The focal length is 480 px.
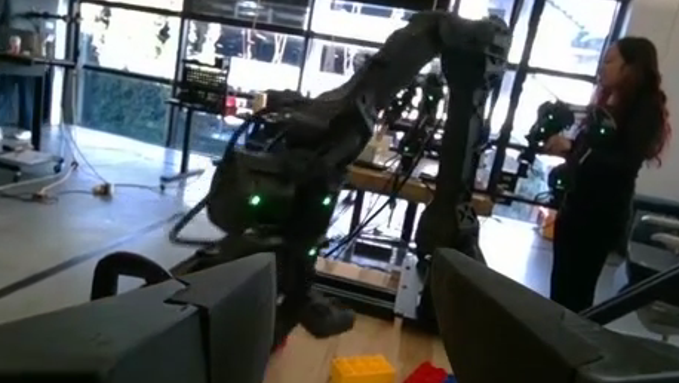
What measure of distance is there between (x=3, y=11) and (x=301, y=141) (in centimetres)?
448.1

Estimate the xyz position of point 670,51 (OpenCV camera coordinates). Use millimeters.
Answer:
(2741, -1164, 4111)

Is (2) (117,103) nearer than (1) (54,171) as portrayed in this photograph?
No

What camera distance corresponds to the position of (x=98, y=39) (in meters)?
4.517

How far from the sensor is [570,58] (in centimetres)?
446.9

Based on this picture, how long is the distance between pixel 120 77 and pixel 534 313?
511.0 cm

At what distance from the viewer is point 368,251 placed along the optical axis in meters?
2.911

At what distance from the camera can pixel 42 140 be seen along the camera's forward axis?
396.6cm

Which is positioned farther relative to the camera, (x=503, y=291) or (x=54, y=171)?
(x=54, y=171)

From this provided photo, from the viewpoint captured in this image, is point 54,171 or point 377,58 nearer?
point 377,58

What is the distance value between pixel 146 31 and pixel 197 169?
1.411m

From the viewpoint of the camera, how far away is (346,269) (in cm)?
82.7

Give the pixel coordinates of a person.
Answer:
(610, 171)

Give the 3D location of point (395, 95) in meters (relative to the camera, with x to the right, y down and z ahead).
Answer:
(0.058, -0.102, 0.517)

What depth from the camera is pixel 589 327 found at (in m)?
0.070

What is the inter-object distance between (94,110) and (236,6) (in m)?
1.760

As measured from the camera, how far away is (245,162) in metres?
0.424

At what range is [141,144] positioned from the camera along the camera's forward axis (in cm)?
461.1
